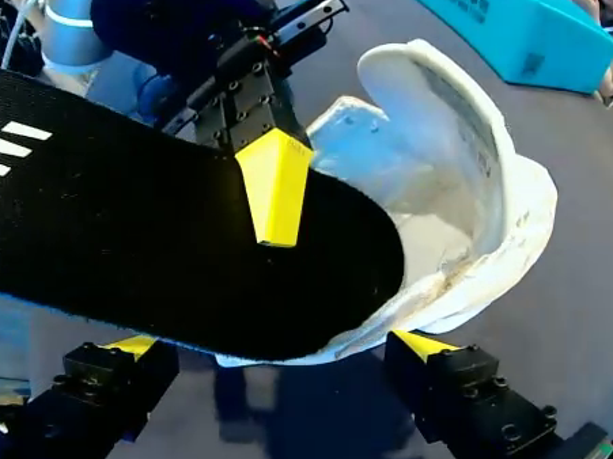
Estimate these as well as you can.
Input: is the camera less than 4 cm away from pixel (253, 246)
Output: no
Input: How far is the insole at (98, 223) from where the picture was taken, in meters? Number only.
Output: 0.053
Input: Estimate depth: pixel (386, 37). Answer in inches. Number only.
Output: 13.0
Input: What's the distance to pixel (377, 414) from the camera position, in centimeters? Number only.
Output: 16.3
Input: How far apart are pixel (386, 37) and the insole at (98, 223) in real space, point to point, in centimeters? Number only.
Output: 42.2
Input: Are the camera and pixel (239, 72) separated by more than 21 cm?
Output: no
